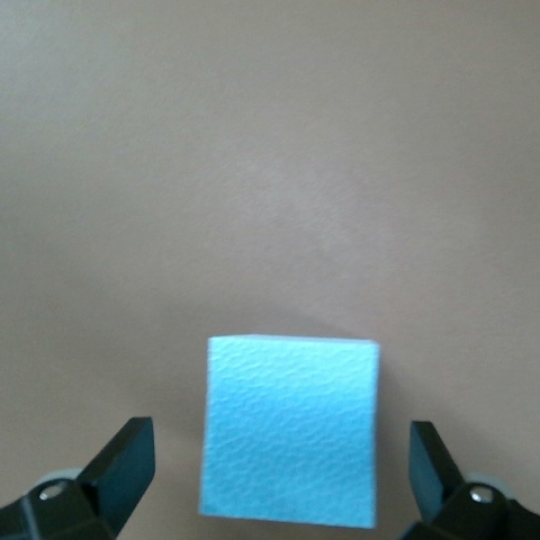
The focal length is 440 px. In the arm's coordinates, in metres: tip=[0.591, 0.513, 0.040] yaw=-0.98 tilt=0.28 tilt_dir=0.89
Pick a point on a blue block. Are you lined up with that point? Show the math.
Blue block: pixel (290, 430)
Where the gripper would land: (285, 430)
Gap right in the picture ≈ 0.004 m
Gap up in the picture ≈ 0.004 m
Picture right, in the arm's axes = (cos(yaw), sin(yaw)) = (cos(-0.98), sin(-0.98)) = (0.557, -0.830)
Picture up, in the arm's axes = (-sin(yaw), cos(yaw)) = (0.830, 0.557)
Move = gap right × picture right + gap up × picture up = 0.004 × (0.557, -0.830) + 0.004 × (0.830, 0.557) = (0.006, -0.001) m
New position = tip + move = (0.591, 0.513) + (0.006, -0.001) = (0.597, 0.512) m
Length of the move = √(0.006² + (-0.001)²) = 0.006 m
Lined up (within 0.02 m)? 0.006 < 0.02, so yes
